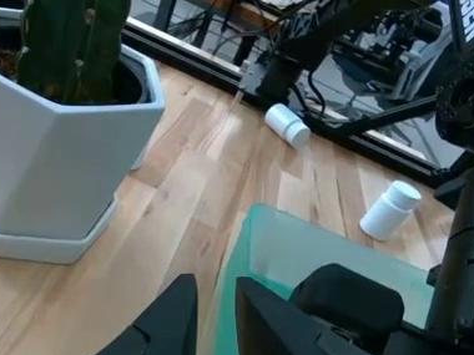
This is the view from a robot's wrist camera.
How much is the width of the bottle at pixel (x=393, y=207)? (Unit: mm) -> 40 millimetres
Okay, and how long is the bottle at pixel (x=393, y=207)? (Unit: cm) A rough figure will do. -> 8 centimetres
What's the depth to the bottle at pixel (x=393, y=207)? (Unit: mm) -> 476 millimetres
